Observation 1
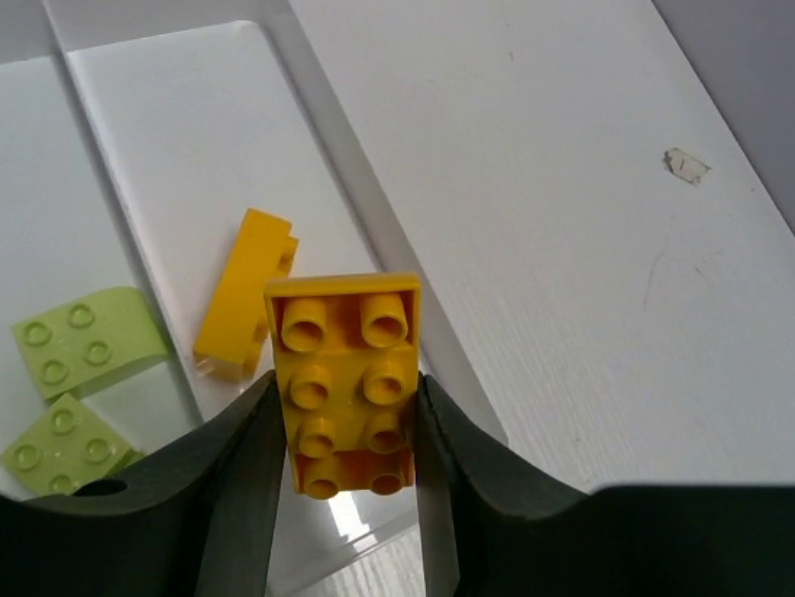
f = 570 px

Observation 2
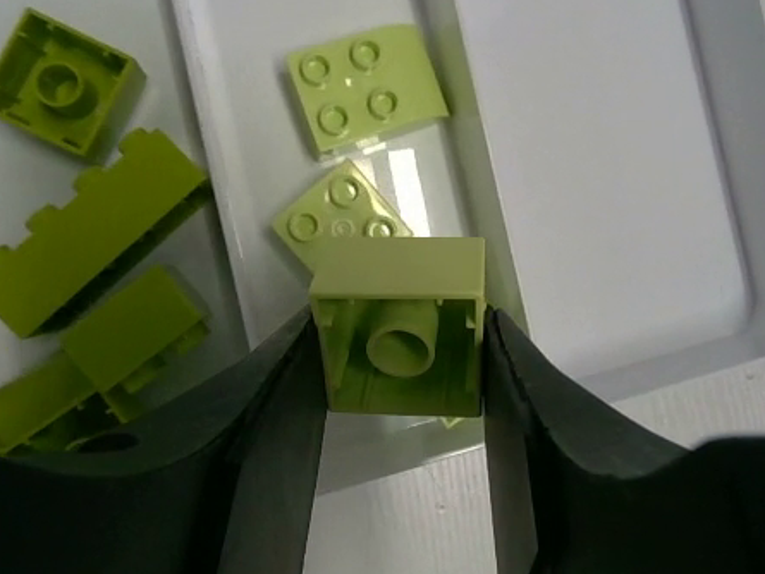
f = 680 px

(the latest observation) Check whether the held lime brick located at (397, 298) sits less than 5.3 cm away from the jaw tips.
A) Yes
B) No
A
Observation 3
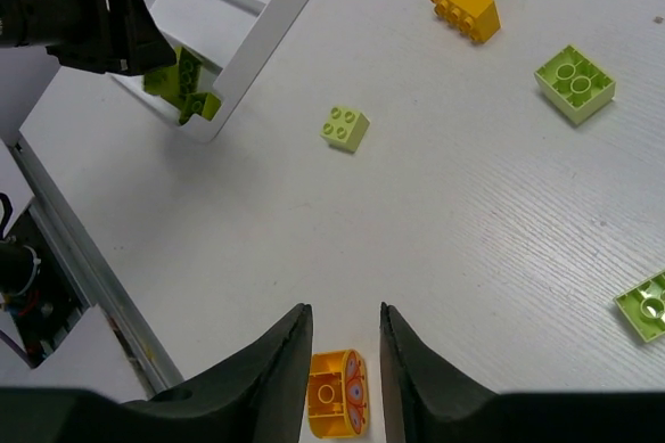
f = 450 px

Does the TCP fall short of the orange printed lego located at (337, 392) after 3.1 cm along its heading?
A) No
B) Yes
B
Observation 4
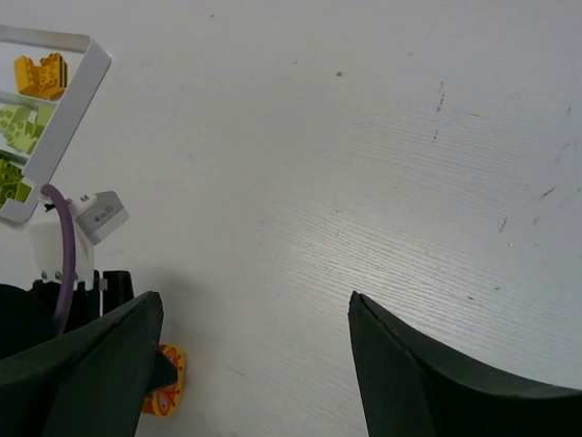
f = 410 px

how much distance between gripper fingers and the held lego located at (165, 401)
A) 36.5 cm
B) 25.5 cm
B
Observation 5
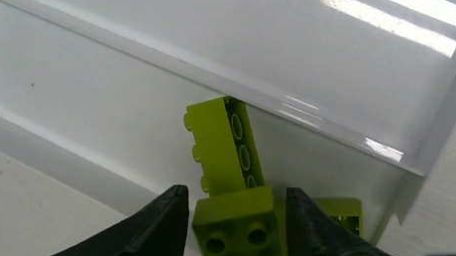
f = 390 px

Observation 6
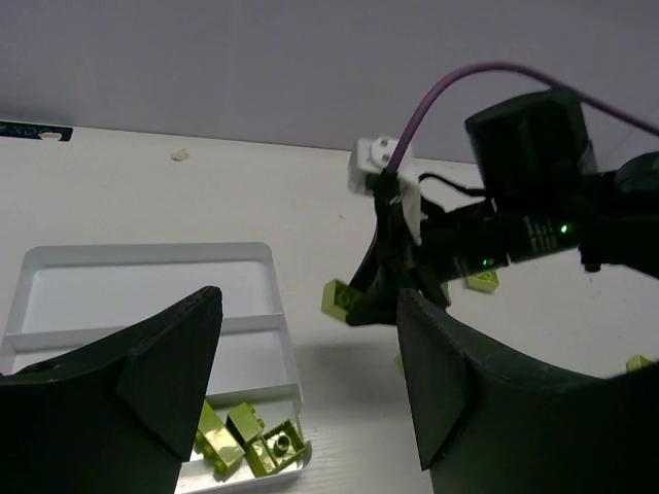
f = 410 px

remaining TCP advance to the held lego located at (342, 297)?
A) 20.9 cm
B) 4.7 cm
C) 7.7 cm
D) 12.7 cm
D
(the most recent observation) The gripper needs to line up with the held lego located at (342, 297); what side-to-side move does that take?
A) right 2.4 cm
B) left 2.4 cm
A
